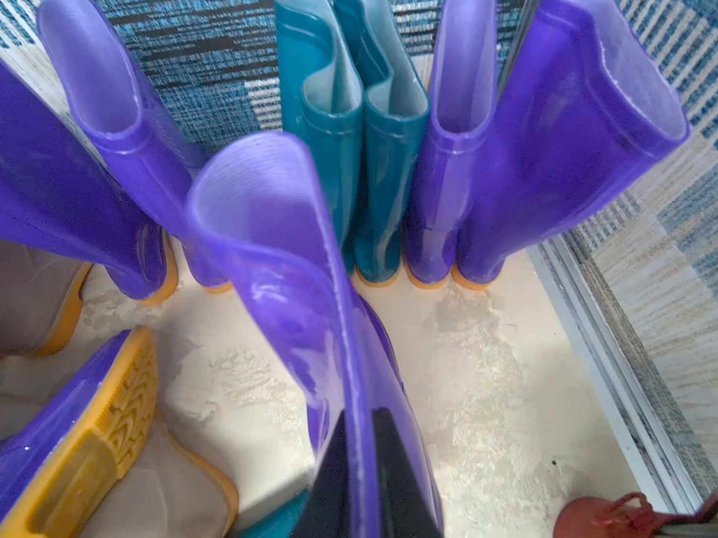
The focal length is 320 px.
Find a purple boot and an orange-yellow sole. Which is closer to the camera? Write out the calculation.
Purple boot: pixel (464, 69), depth ≈ 21.2 cm
Orange-yellow sole: pixel (90, 461), depth ≈ 23.3 cm
Comparison: 21.2 < 23.3
Answer: purple boot
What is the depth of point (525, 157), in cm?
30.2
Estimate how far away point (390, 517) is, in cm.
6.0
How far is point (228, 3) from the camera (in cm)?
40.0
